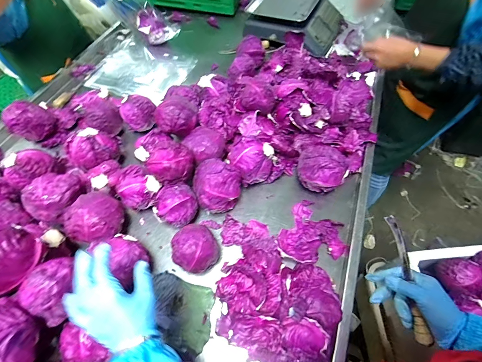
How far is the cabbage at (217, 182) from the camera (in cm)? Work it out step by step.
Edge pixels: (217, 158), (217, 213)
True size parallel to the image plane ≈ 13.6 cm
Apparent size = 213 - 158 = 55 px
Focal length ≈ 250 px
Distance from the camera = focal length · true size / apparent size = 250 · 13.6 / 55 = 61.8 cm
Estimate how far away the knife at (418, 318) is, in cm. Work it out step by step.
Edge pixels: (387, 216), (426, 345)
True size parallel to the image plane ≈ 22.8 cm
Apparent size = √((426 - 387)² + (345 - 216)²) = 135 px
Distance from the camera = focal length · true size / apparent size = 250 · 22.8 / 135 = 42.2 cm
